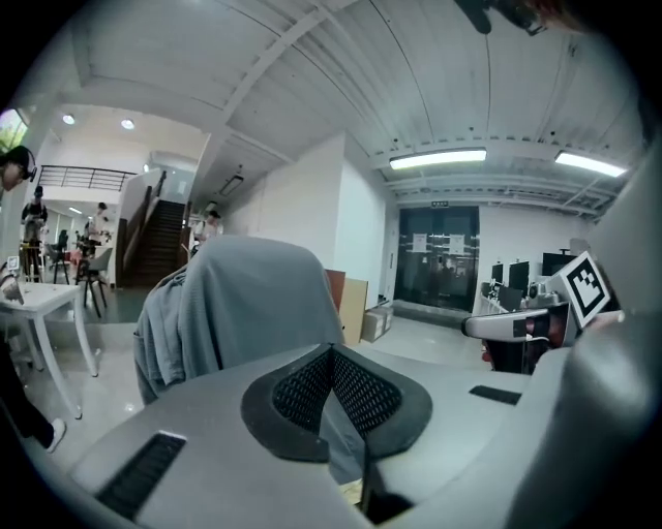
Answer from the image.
- Between the shirt-covered backrest near (242, 299) and pixel (422, 299), what's the distance? Report lengths in feet.
- 13 ft
- Camera-to-pixel (286, 149) range? Report lengths in feet.
- 7 ft
- distance camera the shirt-covered backrest near (242, 299)
Report lengths in feet.
- 1 ft
- What is the direct line distance between pixel (297, 180) and pixel (247, 185)? Report lengths in feet.
- 7 ft
